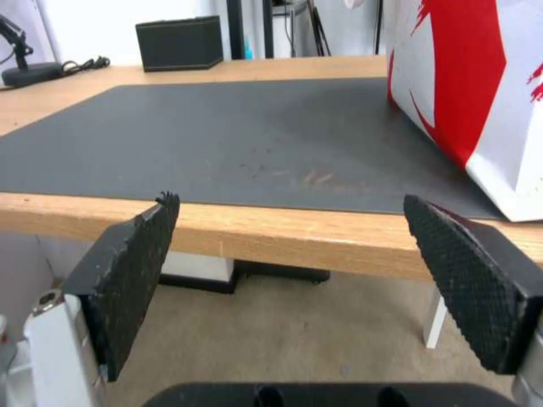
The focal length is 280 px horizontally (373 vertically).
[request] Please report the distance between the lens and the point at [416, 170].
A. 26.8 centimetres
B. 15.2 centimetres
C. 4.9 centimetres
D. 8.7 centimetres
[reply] A
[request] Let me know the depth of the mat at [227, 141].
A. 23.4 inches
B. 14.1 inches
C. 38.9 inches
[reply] B
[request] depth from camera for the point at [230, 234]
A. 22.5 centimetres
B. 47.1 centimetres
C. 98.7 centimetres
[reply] A
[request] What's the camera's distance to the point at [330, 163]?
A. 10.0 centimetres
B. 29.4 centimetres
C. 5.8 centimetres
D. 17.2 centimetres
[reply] B
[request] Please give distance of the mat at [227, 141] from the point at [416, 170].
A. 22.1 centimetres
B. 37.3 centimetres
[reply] A
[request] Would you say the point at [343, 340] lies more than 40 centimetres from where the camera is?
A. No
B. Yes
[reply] B
